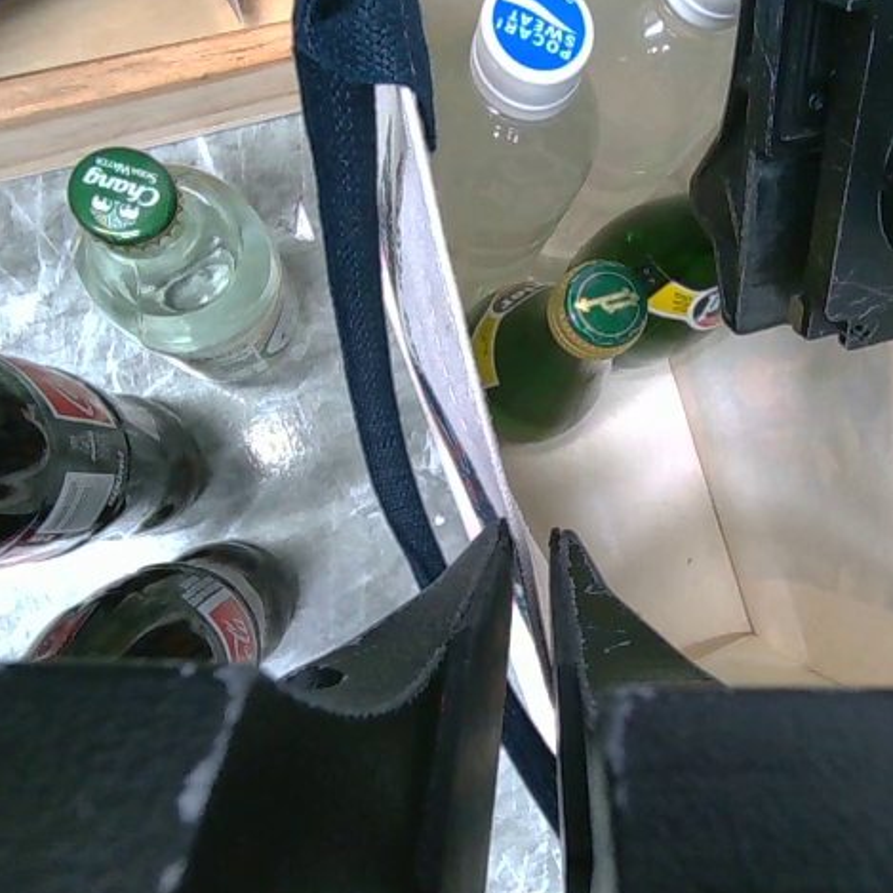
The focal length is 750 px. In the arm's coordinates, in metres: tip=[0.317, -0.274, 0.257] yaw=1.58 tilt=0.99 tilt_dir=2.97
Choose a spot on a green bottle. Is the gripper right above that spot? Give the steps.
Green bottle: pixel (659, 238)
Spot straight below the gripper: (531, 542)
Error right in the image ≈ 0.075 m
Error up in the image ≈ 0.112 m
Image right, in the arm's axes = (cos(yaw), sin(yaw)) = (cos(1.58), sin(1.58)) = (-0.009, 1.000)
Image up, in the arm's axes = (-sin(yaw), cos(yaw)) = (-1.000, -0.009)
Move = error right × image right + error up × image up = 0.075 × (-0.009, 1.000) + 0.112 × (-1.000, -0.009) = (-0.113, 0.074) m
Target = tip + move = (0.317, -0.274) + (-0.113, 0.074) = (0.204, -0.200) m
Distance to move = √((-0.113)² + 0.074²) = 0.135 m
Lined up (within 0.02 m)? 0.135 ≥ 0.02, so no
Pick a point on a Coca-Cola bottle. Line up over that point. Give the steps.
Coca-Cola bottle: pixel (61, 467)
Spot straight below the gripper: (531, 542)
Error right in the image ≈ -0.111 m
Error up in the image ≈ 0.016 m
Image right, in the arm's axes = (cos(yaw), sin(yaw)) = (cos(1.58), sin(1.58)) = (-0.009, 1.000)
Image up, in the arm's axes = (-sin(yaw), cos(yaw)) = (-1.000, -0.009)
Move = error right × image right + error up × image up = -0.111 × (-0.009, 1.000) + 0.016 × (-1.000, -0.009) = (-0.015, -0.111) m
Target = tip + move = (0.317, -0.274) + (-0.015, -0.111) = (0.302, -0.385) m
Distance to move = √((-0.015)² + (-0.111)²) = 0.112 m
Already lined up (within 0.02 m)? 0.112 ≥ 0.02, so no
